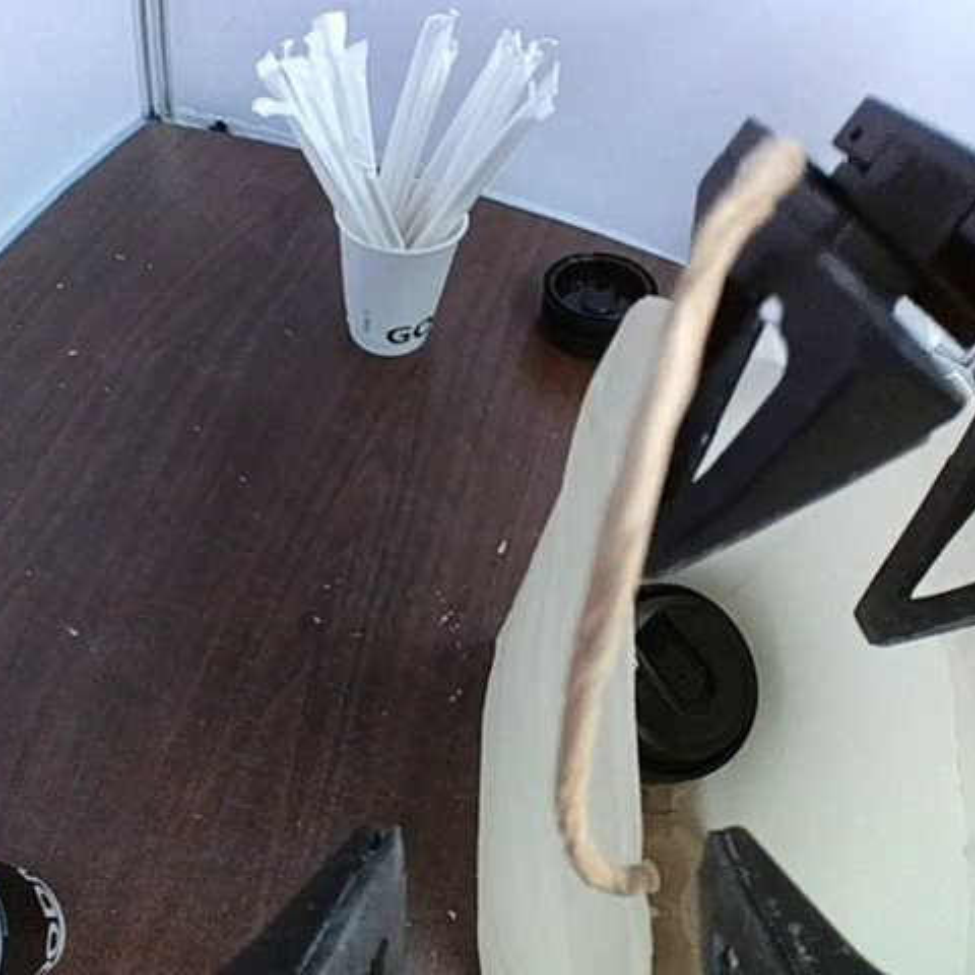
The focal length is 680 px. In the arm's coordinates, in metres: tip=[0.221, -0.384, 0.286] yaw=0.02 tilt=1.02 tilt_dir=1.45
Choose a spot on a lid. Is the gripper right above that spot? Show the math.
Lid: at (697, 679)
Spot straight below the gripper: (436, 891)
Error right in the picture ~ 0.098 m
Error up in the picture ~ 0.088 m
Picture right, in the arm's axes = (cos(yaw), sin(yaw)) = (cos(0.02), sin(0.02)) = (1.000, 0.020)
Picture up, in the arm's axes = (-sin(yaw), cos(yaw)) = (-0.020, 1.000)
Move = error right * picture right + error up * picture up = 0.098 * (1.000, 0.020) + 0.088 * (-0.020, 1.000) = (0.096, 0.090) m
Target = tip + move = (0.221, -0.384) + (0.096, 0.090) = (0.317, -0.294) m
Distance to move = sqrt(0.096**2 + 0.090**2) = 0.132 m
Lined up (within 0.02 m)? 0.132 >= 0.02, so no
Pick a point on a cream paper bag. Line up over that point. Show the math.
Cream paper bag: at (908, 776)
Spot straight below the gripper: (436, 891)
Error right in the picture ~ 0.152 m
Error up in the picture ~ 0.029 m
Picture right, in the arm's axes = (cos(yaw), sin(yaw)) = (cos(0.02), sin(0.02)) = (1.000, 0.020)
Picture up, in the arm's axes = (-sin(yaw), cos(yaw)) = (-0.020, 1.000)
Move = error right * picture right + error up * picture up = 0.152 * (1.000, 0.020) + 0.029 * (-0.020, 1.000) = (0.151, 0.032) m
Target = tip + move = (0.221, -0.384) + (0.151, 0.032) = (0.372, -0.352) m
Distance to move = sqrt(0.151**2 + 0.032**2) = 0.154 m
Lined up before moving (within 0.02 m)? 0.154 >= 0.02, so no
